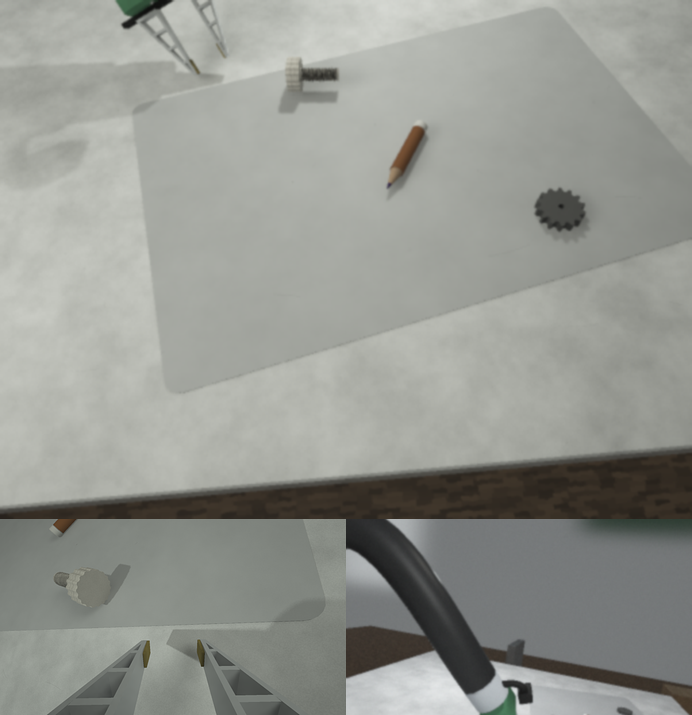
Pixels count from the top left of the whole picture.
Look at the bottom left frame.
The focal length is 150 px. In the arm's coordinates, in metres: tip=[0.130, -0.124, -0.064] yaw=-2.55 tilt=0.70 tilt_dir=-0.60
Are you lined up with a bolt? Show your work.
Bolt: at (85, 586)
Where the gripper would land if lowered vertically: (178, 648)
Error right in the picture ~ -0.080 m
Error up in the picture ~ 0.059 m
Picture right, in the arm's axes = (cos(yaw), sin(yaw)) = (cos(-2.55), sin(-2.55)) = (-0.830, -0.558)
Picture up, in the arm's axes = (-sin(yaw), cos(yaw)) = (0.558, -0.830)
Move = error right * picture right + error up * picture up = -0.080 * (-0.830, -0.558) + 0.059 * (0.558, -0.830) = (0.099, -0.004) m
New position = tip + move = (0.130, -0.124) + (0.099, -0.004) = (0.229, -0.128) m
Distance to move = sqrt(0.099**2 + (-0.004)**2) = 0.099 m
Lined up (within 0.02 m)? 0.099 >= 0.02, so no
